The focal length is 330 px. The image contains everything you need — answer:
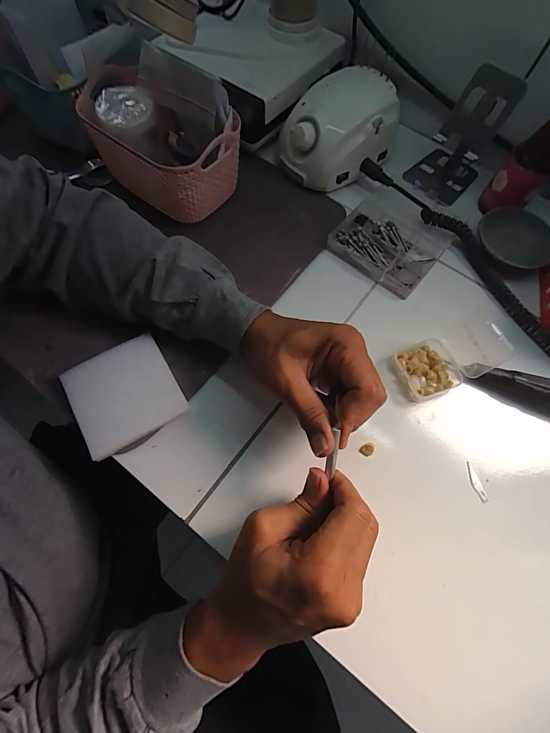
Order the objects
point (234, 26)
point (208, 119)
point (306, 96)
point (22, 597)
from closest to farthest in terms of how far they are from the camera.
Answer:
point (22, 597), point (208, 119), point (306, 96), point (234, 26)

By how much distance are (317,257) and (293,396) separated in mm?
214

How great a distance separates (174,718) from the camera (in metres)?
0.233

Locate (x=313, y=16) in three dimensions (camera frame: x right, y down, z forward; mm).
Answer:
(50, -466, 451)

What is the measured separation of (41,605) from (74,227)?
0.332 meters

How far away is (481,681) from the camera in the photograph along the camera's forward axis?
35.5 centimetres

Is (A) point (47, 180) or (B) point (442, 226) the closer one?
(A) point (47, 180)

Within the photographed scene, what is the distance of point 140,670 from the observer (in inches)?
9.57

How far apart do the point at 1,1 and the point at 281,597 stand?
63.4 cm

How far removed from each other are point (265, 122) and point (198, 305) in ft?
0.974

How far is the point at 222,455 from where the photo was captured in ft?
1.032

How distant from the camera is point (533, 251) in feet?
1.432

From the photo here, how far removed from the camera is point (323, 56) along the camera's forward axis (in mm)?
456

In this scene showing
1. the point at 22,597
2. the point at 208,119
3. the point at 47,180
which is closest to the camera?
the point at 22,597

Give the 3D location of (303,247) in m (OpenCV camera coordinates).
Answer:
(0.033, -0.143, 0.404)

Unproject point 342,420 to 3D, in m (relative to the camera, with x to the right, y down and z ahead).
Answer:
(0.049, 0.041, 0.250)

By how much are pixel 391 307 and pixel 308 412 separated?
0.655ft

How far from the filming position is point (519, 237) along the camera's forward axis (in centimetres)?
42.8

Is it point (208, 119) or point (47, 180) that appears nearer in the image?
point (47, 180)

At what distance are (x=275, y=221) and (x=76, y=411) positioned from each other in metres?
0.316

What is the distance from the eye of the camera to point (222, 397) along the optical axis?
1.097 ft

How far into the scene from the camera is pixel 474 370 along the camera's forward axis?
353 millimetres

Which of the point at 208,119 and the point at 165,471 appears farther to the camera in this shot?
the point at 208,119
